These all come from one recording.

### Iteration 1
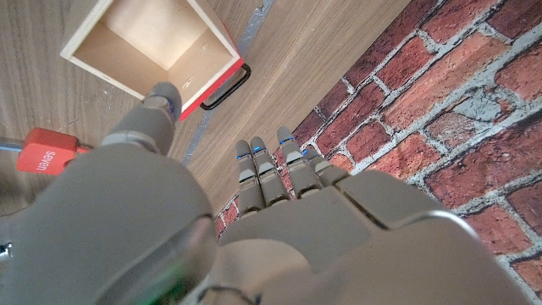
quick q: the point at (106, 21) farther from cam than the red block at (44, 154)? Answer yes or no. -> No

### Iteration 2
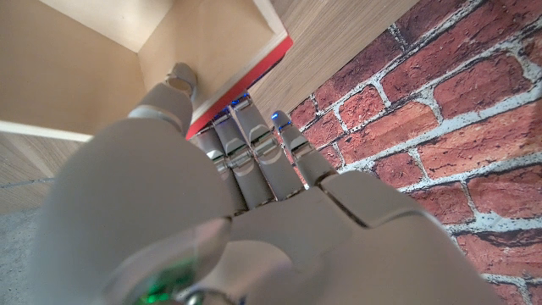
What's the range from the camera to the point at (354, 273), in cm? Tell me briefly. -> Looks like 5.0 cm.
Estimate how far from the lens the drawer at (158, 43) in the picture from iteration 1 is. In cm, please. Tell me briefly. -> Roughly 24.7 cm.
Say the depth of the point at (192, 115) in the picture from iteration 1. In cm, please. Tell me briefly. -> It's about 36.4 cm away.
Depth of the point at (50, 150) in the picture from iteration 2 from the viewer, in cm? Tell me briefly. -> Looks like 34.8 cm.
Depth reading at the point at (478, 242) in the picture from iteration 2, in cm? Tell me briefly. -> About 28.2 cm from the camera.
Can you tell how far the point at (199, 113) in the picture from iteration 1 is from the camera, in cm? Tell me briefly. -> It's about 36.8 cm away.
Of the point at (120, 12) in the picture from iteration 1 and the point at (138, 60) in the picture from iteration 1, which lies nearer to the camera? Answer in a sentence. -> The point at (120, 12) in the picture from iteration 1 is the nearer one.
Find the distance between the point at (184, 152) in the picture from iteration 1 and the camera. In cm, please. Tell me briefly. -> Roughly 43.4 cm.
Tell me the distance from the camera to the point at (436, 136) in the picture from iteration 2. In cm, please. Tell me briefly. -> It's 30.7 cm away.
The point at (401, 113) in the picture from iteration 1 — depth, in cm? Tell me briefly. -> 36.8 cm or so.
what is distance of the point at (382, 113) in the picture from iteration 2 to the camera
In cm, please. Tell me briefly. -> Roughly 36.7 cm.
